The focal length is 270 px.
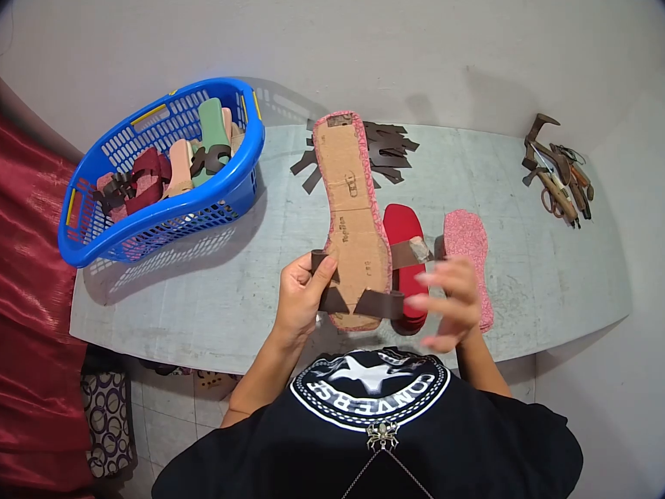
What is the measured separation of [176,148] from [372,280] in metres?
0.598

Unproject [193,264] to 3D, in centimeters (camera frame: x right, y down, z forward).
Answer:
(-34.4, 3.8, 59.4)

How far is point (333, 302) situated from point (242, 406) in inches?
8.15

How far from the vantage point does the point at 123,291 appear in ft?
1.817

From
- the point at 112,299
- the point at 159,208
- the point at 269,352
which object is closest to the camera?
the point at 269,352

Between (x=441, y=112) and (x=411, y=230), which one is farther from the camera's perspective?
(x=441, y=112)

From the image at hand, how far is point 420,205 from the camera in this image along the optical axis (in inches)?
24.54

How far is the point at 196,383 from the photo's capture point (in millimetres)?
1129

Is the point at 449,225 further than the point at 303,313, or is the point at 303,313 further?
the point at 449,225

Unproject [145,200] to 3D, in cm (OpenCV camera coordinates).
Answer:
(-44.2, -11.5, 50.8)

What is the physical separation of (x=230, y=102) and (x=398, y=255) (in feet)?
1.817

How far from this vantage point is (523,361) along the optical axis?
106.6 cm

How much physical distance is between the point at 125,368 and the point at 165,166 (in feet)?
4.485

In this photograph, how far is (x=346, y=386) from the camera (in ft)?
0.793

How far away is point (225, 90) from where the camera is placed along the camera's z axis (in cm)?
52.2

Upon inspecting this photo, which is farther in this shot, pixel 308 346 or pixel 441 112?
pixel 441 112

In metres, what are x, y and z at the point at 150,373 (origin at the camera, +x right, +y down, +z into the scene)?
(-1.048, 0.711, 1.143)

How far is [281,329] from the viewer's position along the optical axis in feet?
0.931

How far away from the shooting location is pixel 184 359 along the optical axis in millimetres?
498

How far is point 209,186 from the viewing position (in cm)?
40.8

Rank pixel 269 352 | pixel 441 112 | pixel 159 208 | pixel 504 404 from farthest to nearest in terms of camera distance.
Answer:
pixel 441 112
pixel 159 208
pixel 269 352
pixel 504 404

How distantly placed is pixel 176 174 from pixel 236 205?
0.177m

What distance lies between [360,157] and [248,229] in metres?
0.430
